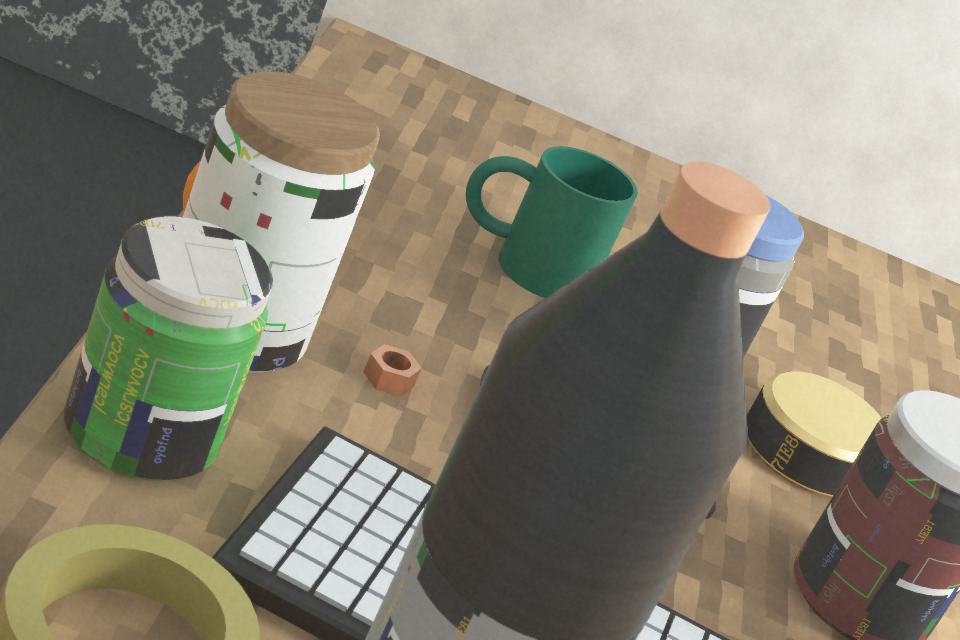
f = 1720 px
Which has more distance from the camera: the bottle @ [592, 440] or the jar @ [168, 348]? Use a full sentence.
Between the jar @ [168, 348] and the bottle @ [592, 440], the object deeper in the scene is the jar.

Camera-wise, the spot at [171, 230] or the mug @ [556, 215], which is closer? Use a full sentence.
Weighing the spot at [171, 230] against the mug @ [556, 215] for camera distance, the nearer is the spot at [171, 230].

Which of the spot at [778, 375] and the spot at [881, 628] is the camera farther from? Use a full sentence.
Of the two, the spot at [778, 375] and the spot at [881, 628], the farther is the spot at [778, 375].

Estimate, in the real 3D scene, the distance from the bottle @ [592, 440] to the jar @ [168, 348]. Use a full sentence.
The bottle @ [592, 440] and the jar @ [168, 348] are 288mm apart.

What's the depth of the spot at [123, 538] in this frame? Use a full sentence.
The spot at [123, 538] is at a depth of 732mm.

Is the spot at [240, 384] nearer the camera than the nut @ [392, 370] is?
yes

